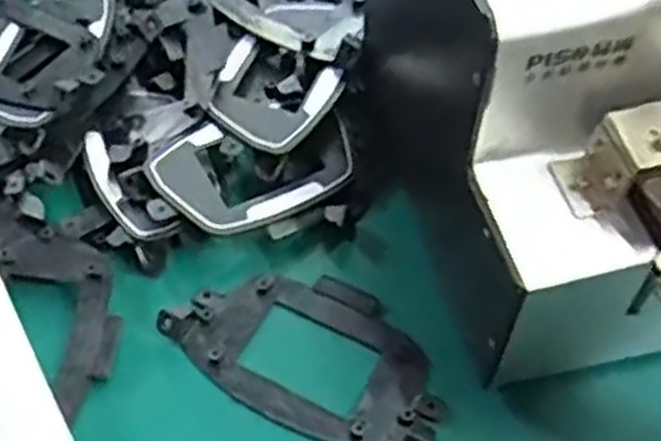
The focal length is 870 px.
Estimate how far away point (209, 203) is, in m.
0.40
